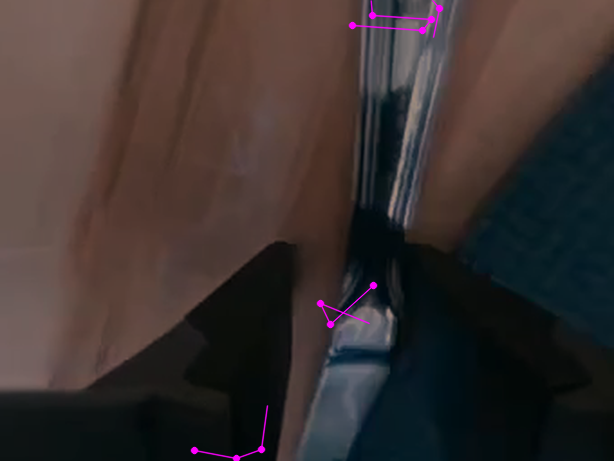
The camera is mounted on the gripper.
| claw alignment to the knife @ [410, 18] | Right: 0.01m and up: 0.05m |
